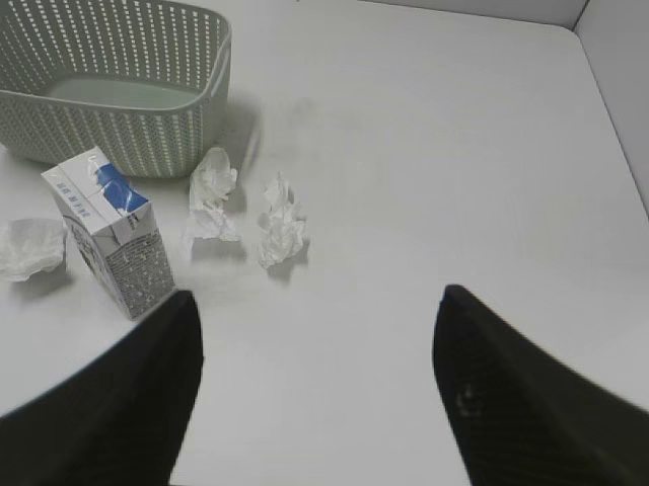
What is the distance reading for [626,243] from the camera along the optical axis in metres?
0.437

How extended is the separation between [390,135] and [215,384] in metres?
0.289

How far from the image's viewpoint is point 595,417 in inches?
2.67

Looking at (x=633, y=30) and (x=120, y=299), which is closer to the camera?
(x=120, y=299)

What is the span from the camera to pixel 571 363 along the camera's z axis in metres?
0.365

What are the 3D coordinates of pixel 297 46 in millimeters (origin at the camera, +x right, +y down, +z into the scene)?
(-33, -204, 570)

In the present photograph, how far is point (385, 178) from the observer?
0.460 meters

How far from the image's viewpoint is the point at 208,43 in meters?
0.462

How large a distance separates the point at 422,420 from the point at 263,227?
192 mm

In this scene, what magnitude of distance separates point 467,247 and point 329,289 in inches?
4.98

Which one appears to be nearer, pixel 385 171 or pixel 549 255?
pixel 549 255

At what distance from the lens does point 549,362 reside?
8.4cm

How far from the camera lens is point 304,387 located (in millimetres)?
338

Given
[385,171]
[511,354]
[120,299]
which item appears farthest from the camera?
[385,171]

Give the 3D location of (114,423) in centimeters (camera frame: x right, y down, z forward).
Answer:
(-3.1, 2.9, 7.3)

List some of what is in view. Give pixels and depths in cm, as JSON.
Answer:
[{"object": "basket", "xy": [191, 138], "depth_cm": 38.9}]

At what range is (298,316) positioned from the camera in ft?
1.211

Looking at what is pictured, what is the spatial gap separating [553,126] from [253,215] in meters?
0.330
